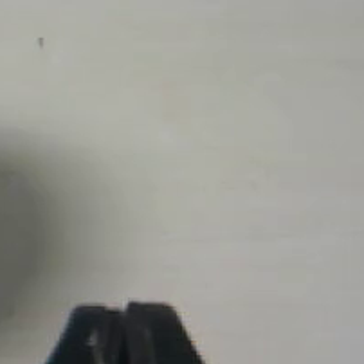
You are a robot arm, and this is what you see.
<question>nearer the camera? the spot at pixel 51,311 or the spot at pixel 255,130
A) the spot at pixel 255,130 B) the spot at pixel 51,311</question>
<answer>B) the spot at pixel 51,311</answer>
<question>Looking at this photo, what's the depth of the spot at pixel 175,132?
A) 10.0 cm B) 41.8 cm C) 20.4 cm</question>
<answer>B) 41.8 cm</answer>
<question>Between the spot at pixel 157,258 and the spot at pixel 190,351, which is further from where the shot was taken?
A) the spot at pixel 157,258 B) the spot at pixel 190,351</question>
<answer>A) the spot at pixel 157,258</answer>
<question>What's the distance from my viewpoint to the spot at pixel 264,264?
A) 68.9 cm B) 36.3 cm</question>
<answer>B) 36.3 cm</answer>
